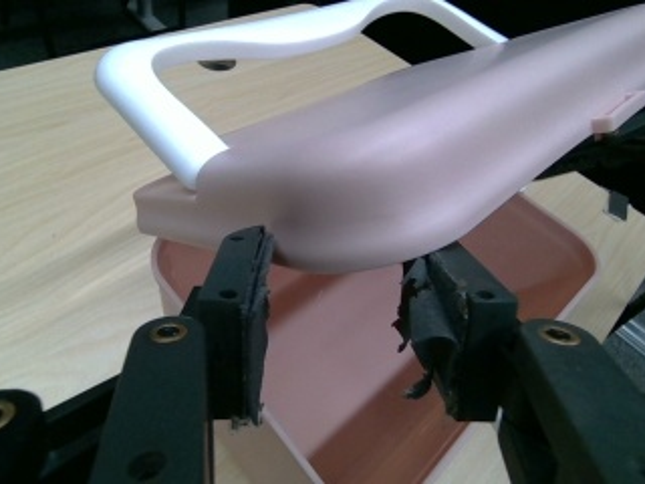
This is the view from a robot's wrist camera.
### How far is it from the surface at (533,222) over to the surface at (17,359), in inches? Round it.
14 in

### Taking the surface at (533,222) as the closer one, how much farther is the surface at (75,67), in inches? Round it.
8 in

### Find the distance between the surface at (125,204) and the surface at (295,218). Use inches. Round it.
13 in

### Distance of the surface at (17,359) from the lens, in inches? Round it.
11 in

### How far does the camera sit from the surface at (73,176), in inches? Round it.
15 in

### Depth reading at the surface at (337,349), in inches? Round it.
13 in

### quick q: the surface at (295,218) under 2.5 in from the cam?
no

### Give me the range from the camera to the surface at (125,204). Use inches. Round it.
15 in

